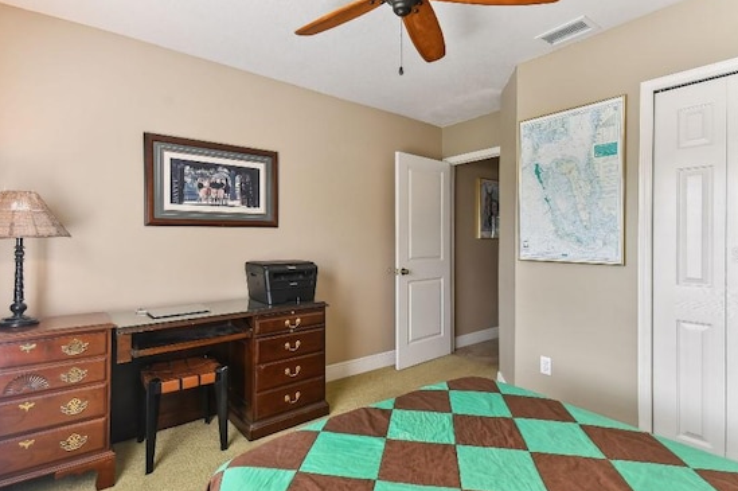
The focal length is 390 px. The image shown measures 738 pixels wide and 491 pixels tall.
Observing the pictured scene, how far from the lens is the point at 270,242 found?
10.4 feet

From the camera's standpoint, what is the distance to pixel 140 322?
2.15 meters

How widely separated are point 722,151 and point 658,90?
1.62 ft

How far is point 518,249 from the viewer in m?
2.88

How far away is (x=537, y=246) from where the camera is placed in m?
2.73

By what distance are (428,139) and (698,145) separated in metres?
2.57

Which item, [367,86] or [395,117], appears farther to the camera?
[395,117]

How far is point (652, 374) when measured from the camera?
2190mm

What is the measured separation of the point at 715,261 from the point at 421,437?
188 centimetres

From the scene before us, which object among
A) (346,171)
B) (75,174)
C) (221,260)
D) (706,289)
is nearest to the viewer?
(706,289)

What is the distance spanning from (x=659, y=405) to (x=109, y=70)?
3894 mm

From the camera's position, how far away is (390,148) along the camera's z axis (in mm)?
3934

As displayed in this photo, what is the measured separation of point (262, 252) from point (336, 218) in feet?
2.50

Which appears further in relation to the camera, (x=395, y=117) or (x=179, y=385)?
(x=395, y=117)

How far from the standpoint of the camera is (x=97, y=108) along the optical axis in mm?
2456

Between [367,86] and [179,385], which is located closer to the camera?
[179,385]

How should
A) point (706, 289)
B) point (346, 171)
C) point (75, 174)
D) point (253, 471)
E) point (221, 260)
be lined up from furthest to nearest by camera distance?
1. point (346, 171)
2. point (221, 260)
3. point (75, 174)
4. point (706, 289)
5. point (253, 471)

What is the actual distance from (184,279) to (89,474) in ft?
3.97

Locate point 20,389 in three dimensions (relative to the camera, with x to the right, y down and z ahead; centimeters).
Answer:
(-159, 66, 180)

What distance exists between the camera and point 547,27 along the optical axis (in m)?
2.36

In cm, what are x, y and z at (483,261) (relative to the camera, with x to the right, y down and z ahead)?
(144, 20, 477)

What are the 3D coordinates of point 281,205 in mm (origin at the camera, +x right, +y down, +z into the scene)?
(-716, -331, 3217)

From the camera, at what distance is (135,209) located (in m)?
2.58
